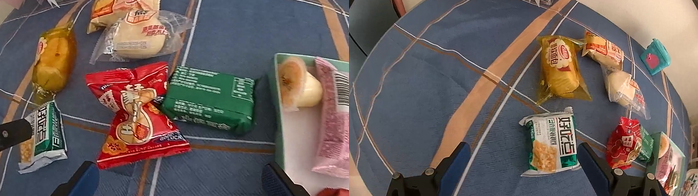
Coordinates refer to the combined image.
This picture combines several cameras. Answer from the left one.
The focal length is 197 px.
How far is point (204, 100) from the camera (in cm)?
14.7
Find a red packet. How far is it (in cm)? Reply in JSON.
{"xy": [137, 113], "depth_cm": 13.2}
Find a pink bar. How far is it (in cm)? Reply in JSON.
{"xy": [339, 123], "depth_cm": 11.0}
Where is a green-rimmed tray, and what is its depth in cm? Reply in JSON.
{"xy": [277, 123], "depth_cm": 13.6}
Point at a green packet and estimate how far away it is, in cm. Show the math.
Location: (210, 101)
Edges: (166, 91), (253, 108)
Size in pixels = √((253 − 166)² + (108 − 91)²) = 89 px
Physical size ≈ 6.9 cm
Depth = focal length × physical size / size in pixels = 197 × 6.9 / 89 = 15.3 cm
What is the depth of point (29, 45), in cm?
27.2
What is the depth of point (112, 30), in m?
0.178
